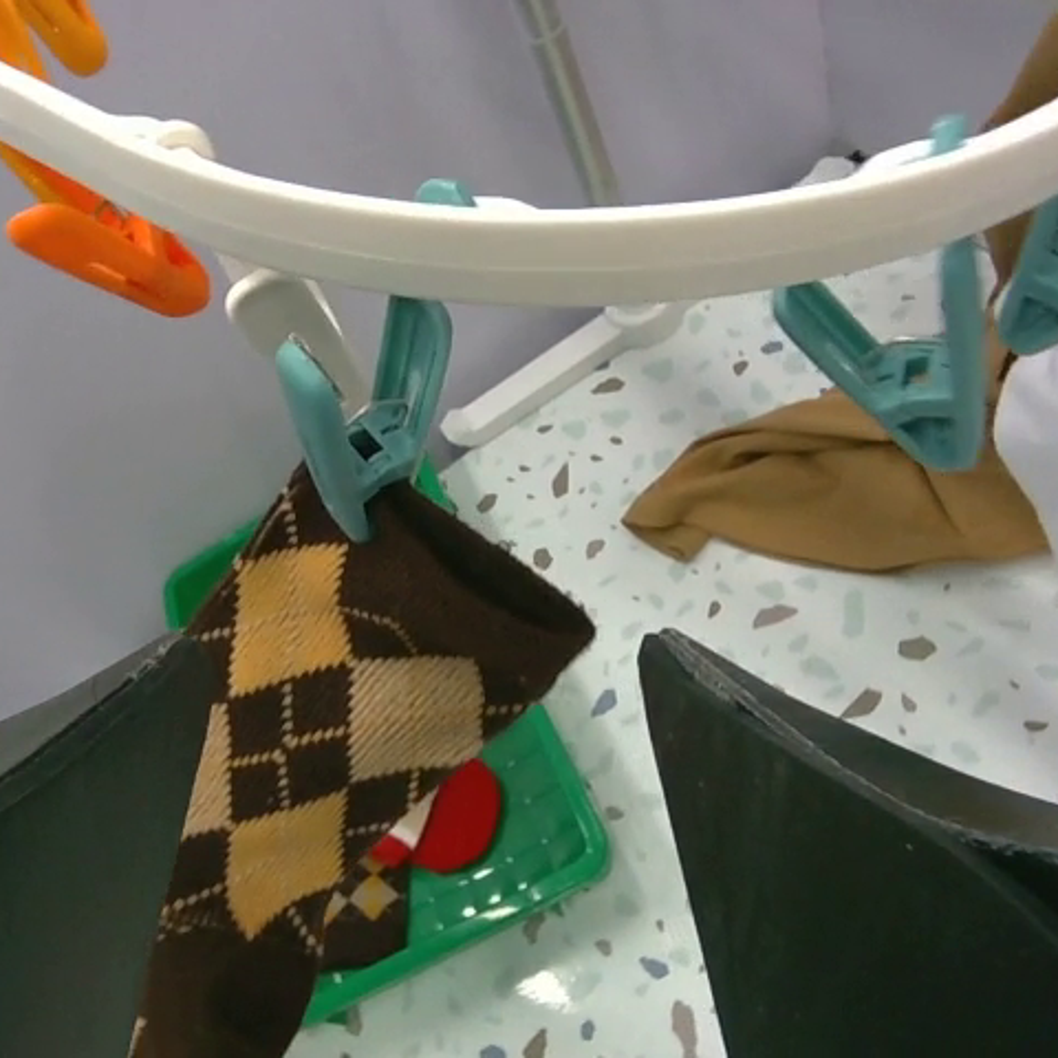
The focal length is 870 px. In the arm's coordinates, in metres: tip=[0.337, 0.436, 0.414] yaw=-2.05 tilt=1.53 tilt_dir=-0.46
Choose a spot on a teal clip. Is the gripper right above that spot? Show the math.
Teal clip: at (366, 417)
Where the gripper would land: (770, 1006)
Offset right in the picture: about -0.004 m
Offset up in the picture: about 0.043 m
Picture right, in the arm's axes = (cos(yaw), sin(yaw)) = (cos(-2.05), sin(-2.05)) = (-0.461, -0.887)
Picture up, in the arm's axes = (-sin(yaw), cos(yaw)) = (0.887, -0.461)
Move = offset right * picture right + offset up * picture up = -0.004 * (-0.461, -0.887) + 0.043 * (0.887, -0.461) = (0.040, -0.016) m
Goal = tip + move = (0.337, 0.436) + (0.040, -0.016) = (0.377, 0.420) m
Distance to move = sqrt(0.040^2 + (-0.016)^2) = 0.043 m
Lined up (within 0.02 m)? 0.043 >= 0.02, so no
